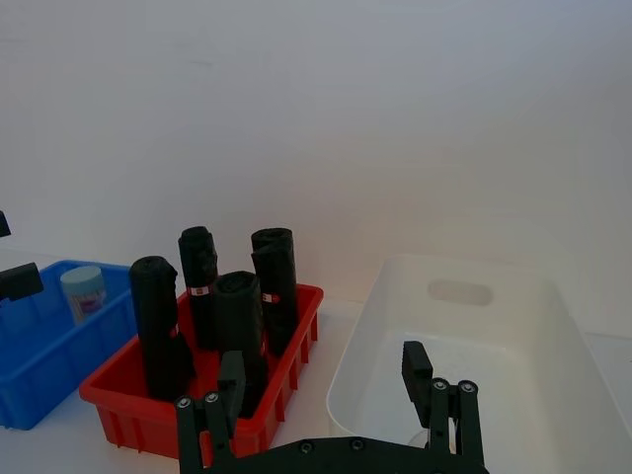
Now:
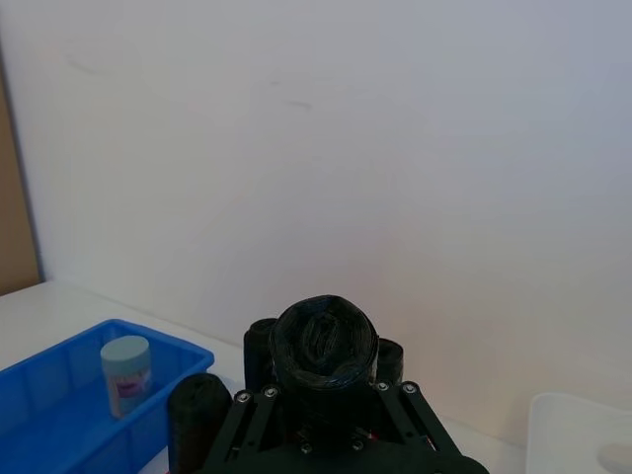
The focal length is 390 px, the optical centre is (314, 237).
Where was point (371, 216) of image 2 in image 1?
[268, 150]
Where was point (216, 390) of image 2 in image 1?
[162, 262]
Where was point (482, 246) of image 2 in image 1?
[347, 163]
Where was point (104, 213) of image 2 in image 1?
[33, 177]
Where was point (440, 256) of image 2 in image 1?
[321, 174]
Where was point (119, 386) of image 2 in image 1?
[81, 303]
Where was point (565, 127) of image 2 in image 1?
[388, 72]
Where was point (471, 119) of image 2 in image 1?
[328, 70]
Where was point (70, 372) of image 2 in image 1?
[34, 304]
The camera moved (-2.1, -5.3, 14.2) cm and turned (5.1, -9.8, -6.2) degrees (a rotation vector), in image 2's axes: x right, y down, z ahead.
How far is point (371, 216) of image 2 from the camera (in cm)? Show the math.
Same point in image 1: (268, 150)
Lens distortion: small
Corrected for the turn = (268, 150) rotated by (-5.1, 9.8, 6.2) degrees = (343, 185)
Shift in y = 185 − 216 = -31 px
Pixels from centre = 185 − 237 = -52 px
Depth = (focal length × move down − pixels from centre × move ahead) / shift = (390 × (-5.3) − (-52) × 14.2) / (-31) = (-2067 − (-738.4)) / (-31) = -1328.6 / (-31) = 42.9 cm
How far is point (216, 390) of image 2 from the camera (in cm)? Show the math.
Same point in image 1: (162, 262)
Lens distortion: small
Corrected for the turn = (162, 262) rotated by (-5.1, 9.8, 6.2) degrees = (230, 283)
Shift in y = 283 − 390 = -107 px
Pixels from centre = 283 − 237 = 46 px
Depth = (focal length × move down − pixels from centre × move ahead) / shift = (390 × (-5.3) − 46 × 14.2) / (-107) = (-2067 − 653.2) / (-107) = -2720.2 / (-107) = 25.4 cm
